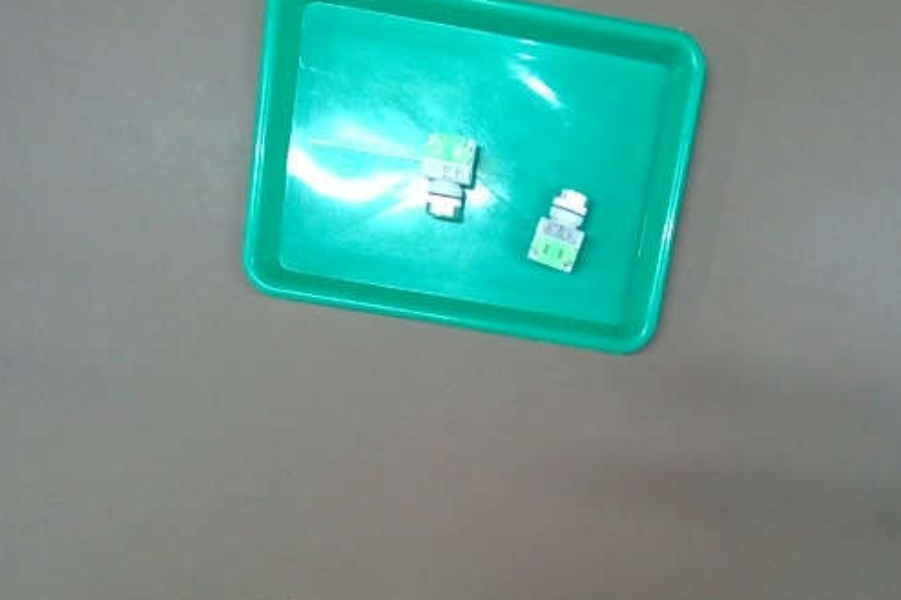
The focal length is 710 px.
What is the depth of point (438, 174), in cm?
54.8
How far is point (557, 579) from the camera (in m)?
0.643
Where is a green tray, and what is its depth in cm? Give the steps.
Pixel: (327, 267)
Edges: (257, 122), (680, 199)
Span in pixels = sqrt((680 - 257)**2 + (199 - 122)**2) = 430 px
Physical span ~ 33.6 cm
Depth = focal length * physical span / span in pixels = 710 * 33.6 / 430 = 55.5 cm
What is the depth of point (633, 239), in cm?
58.8
